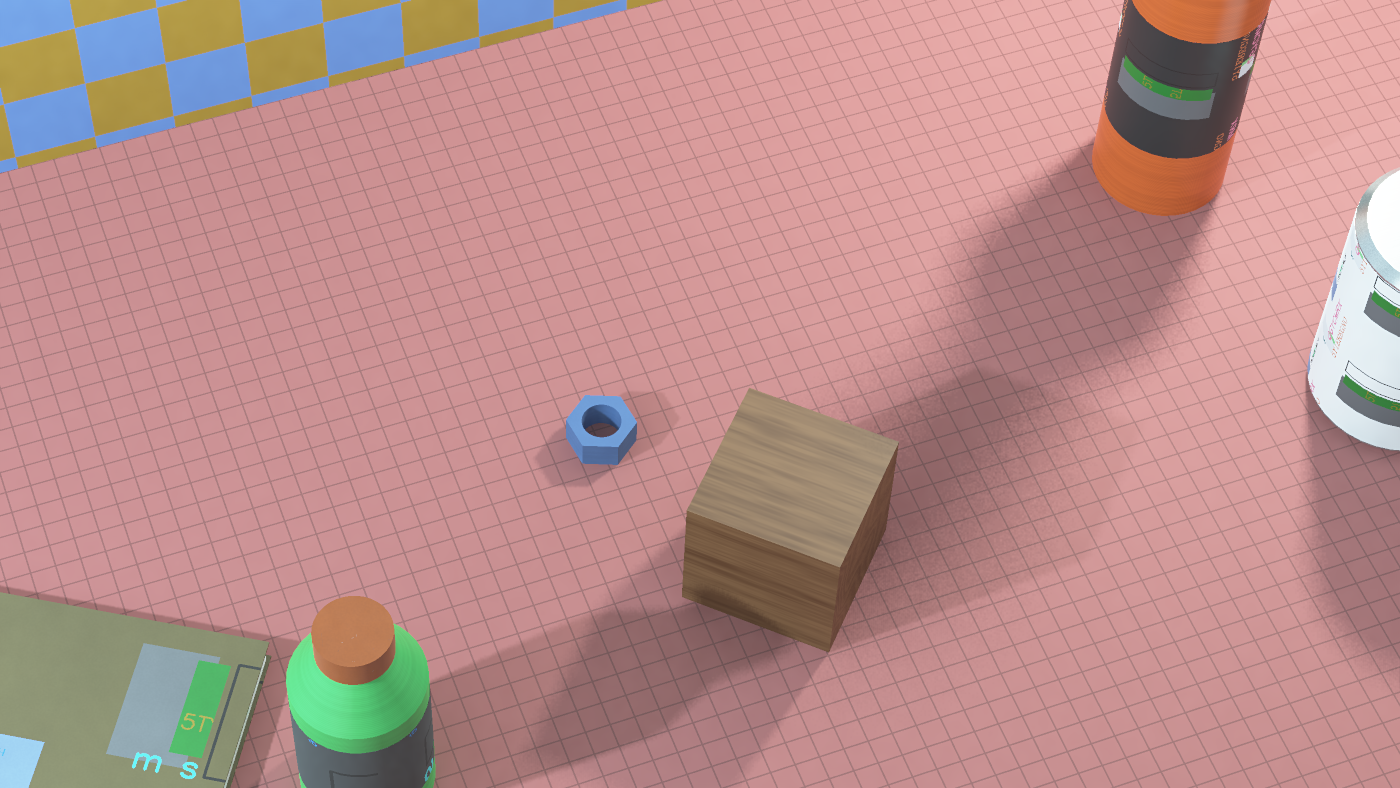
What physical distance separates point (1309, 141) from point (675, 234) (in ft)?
0.963

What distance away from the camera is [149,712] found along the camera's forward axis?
1.245m

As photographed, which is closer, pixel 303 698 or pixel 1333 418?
pixel 303 698

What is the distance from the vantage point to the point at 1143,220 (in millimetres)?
1418

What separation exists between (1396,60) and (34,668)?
677 mm

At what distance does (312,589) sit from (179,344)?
0.137m

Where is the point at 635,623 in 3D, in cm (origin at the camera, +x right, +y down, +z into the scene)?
(-2.6, 9.3, 128.9)

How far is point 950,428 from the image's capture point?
134.9 cm

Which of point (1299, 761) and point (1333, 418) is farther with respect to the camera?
point (1333, 418)

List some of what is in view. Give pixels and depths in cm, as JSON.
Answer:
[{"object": "nut", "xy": [596, 414], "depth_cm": 133.9}]

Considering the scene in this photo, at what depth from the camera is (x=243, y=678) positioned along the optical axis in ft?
4.117

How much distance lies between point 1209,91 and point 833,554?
27.7cm

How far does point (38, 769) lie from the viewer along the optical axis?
122.9 cm

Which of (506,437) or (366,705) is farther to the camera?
(506,437)

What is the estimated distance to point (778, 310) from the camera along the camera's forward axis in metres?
1.382

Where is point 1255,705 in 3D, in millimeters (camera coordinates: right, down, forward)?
(222, 124, 1277)

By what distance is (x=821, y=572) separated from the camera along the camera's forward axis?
1.240 meters

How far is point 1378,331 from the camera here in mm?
1292
